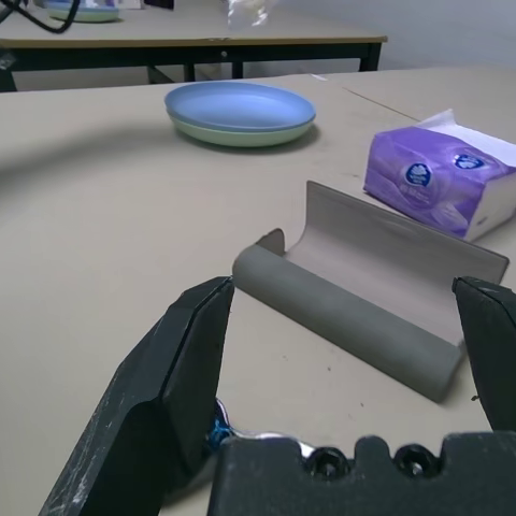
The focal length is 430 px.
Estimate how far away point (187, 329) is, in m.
0.095
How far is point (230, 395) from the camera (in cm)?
22.1
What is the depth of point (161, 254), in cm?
31.6
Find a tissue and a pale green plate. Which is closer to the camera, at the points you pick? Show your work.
Tissue: at (447, 174), depth: about 35.1 cm
Pale green plate: at (227, 139), depth: about 48.0 cm
Depths: 35.1 < 48.0
Closer to the camera: tissue
